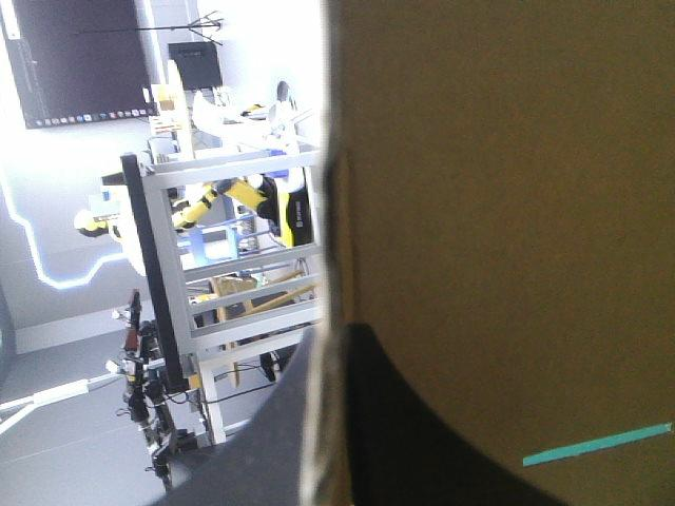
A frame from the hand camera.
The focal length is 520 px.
Depth comparison between the spot at pixel (285,377) and the spot at pixel (131,201): which is farther?
=> the spot at pixel (131,201)
Depth comparison between the spot at pixel (137,359) and the spot at pixel (133,18): which is farther?
=> the spot at pixel (133,18)
Depth comparison between the spot at pixel (292,24) and the spot at pixel (103,320): which is farther?
=> the spot at pixel (103,320)
